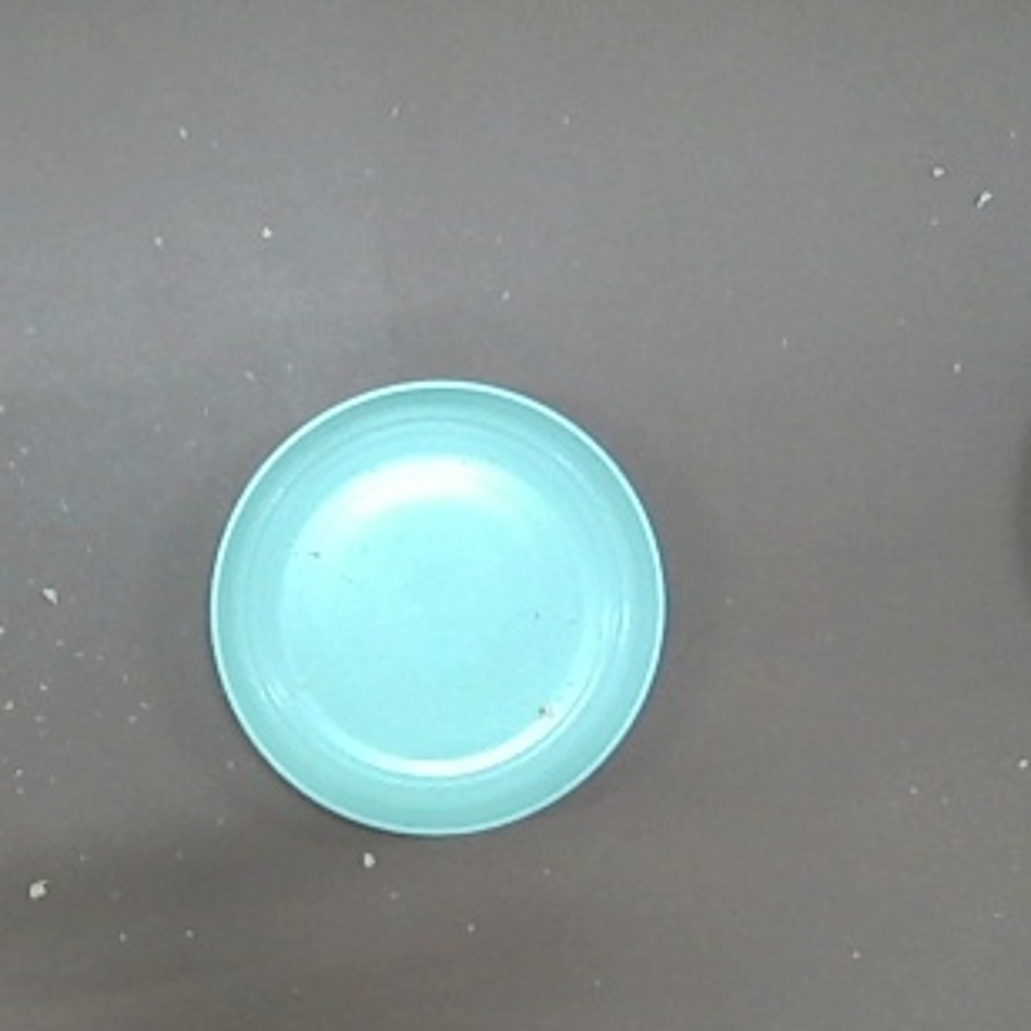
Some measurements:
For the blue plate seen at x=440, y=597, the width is 200 millimetres.
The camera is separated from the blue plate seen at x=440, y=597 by 585 millimetres.
